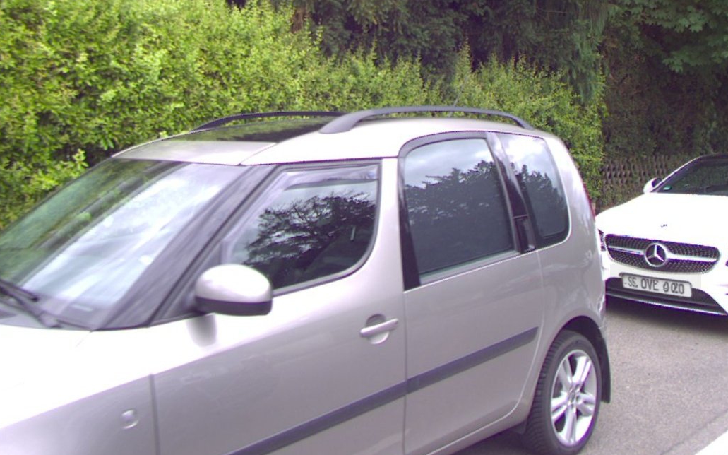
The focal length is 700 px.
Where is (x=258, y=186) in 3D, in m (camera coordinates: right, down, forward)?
(-0.36, -0.13, 2.35)

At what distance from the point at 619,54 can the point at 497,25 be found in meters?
3.06

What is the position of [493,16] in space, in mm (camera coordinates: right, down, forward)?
(1661, -2604, 8907)

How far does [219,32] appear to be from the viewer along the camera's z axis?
6.09 m

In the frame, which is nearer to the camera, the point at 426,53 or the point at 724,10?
the point at 426,53

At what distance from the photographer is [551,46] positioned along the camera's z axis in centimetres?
924

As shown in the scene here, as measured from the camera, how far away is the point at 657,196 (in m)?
6.93

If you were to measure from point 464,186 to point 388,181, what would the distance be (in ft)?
1.73

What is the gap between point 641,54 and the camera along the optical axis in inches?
453

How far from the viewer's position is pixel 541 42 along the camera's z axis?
30.6ft

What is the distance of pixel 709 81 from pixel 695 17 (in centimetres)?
433

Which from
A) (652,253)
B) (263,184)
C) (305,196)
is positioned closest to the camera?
(263,184)

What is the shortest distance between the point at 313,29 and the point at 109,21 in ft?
7.79

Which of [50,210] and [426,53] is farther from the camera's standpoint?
[426,53]

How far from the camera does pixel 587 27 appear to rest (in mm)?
9908

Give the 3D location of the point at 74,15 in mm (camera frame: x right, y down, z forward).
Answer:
(-2149, -1503, 4942)

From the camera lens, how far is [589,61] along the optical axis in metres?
10.3

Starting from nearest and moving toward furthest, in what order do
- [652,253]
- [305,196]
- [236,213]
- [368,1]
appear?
[305,196]
[236,213]
[652,253]
[368,1]

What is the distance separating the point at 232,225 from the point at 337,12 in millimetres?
4030

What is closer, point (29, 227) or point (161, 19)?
point (29, 227)

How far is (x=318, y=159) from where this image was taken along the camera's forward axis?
256 centimetres

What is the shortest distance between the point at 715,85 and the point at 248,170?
14619 mm

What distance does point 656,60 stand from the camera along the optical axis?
12.3m
